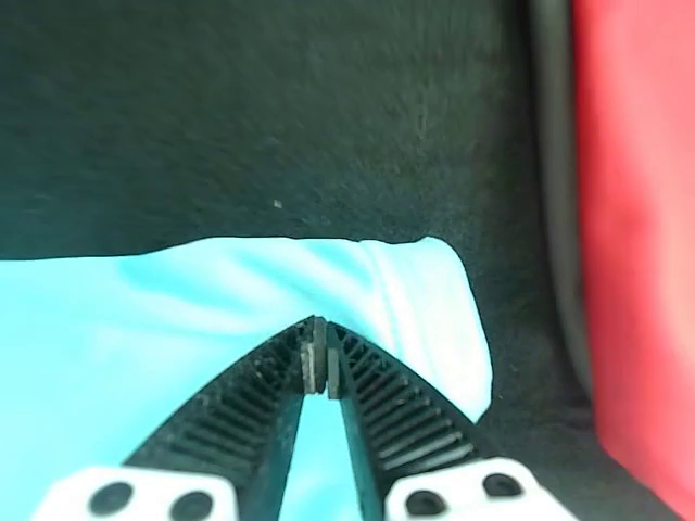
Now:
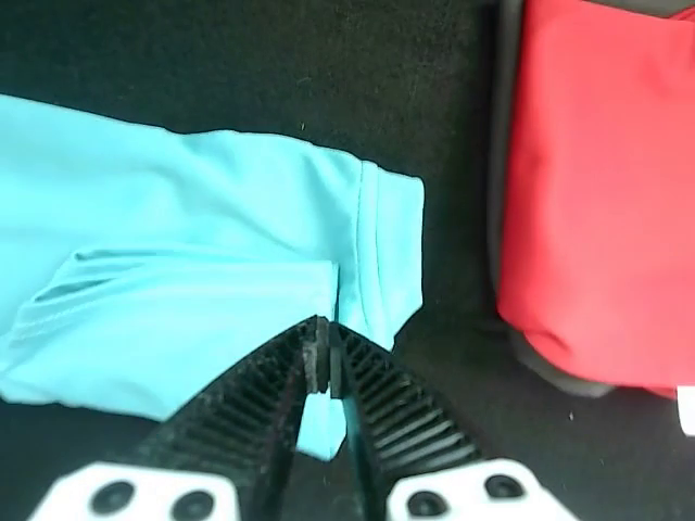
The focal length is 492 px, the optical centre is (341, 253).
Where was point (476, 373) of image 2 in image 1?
[566, 475]
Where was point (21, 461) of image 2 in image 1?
out of view
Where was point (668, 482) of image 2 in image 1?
out of view
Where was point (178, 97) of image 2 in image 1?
[108, 196]
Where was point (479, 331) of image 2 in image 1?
[563, 424]
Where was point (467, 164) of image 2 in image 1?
[514, 212]
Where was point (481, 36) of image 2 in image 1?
[508, 32]
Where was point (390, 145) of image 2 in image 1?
[402, 207]
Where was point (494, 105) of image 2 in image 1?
[542, 128]
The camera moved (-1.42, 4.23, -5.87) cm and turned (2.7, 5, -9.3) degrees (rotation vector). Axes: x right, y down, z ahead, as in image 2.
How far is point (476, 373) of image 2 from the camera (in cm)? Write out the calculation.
Match in image 1: (566, 475)
Lens distortion: small
Corrected for the turn = (566, 475) rotated by (-2.7, -5, 9.3) degrees = (481, 526)
Shift in y = 526 - 373 = 153 px
Pixels from centre = 526 - 253 = 273 px
Depth = (focal length × move down - pixels from centre × move ahead) / shift = (492 × 4.23 - 273 × (-5.87)) / 153 = (2081.16 - (-1602.51)) / 153 = 3683.67 / 153 = 24.1 cm
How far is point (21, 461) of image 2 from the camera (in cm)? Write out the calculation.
Match in image 1: out of view, so can't triangulate
Depth ≈ 23.4 cm
